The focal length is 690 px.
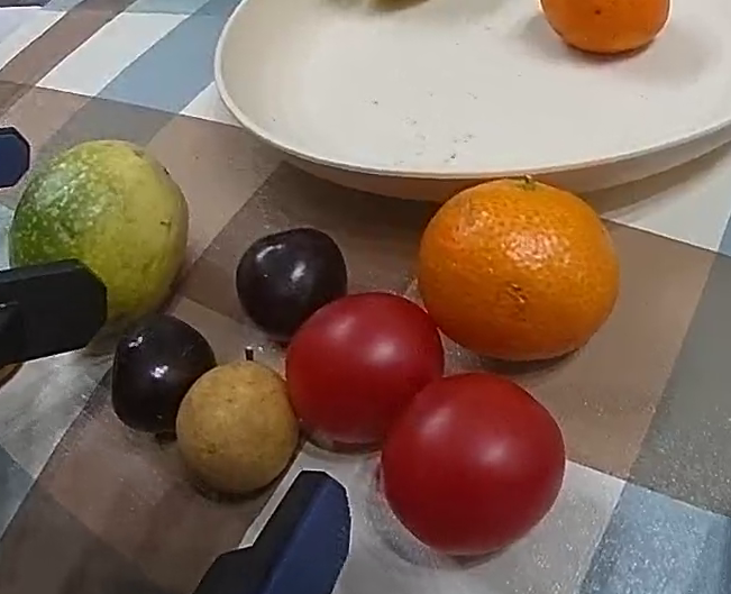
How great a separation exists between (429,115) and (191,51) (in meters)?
0.142

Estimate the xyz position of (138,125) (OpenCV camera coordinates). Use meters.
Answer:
(-0.093, -0.067, 0.260)

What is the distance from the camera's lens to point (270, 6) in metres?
0.243

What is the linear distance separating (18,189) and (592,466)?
24.4 cm

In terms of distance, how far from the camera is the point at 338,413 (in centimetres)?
12.8

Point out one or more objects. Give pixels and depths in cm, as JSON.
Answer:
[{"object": "larger orange", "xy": [518, 268], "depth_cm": 12.2}]

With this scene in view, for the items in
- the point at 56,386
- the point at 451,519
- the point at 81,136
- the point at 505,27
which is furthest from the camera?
the point at 81,136

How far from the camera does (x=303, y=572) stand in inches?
3.78

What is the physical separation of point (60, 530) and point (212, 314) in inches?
2.70

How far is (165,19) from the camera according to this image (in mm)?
326

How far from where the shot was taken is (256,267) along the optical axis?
0.155 m

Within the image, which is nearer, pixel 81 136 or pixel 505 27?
pixel 505 27

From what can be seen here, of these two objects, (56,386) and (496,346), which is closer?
(496,346)

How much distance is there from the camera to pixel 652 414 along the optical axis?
12.7 centimetres

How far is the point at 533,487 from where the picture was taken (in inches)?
4.14

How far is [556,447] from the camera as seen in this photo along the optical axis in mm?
109

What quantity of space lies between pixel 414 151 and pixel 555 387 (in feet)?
0.285

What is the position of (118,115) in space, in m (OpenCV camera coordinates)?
(-0.108, -0.074, 0.272)
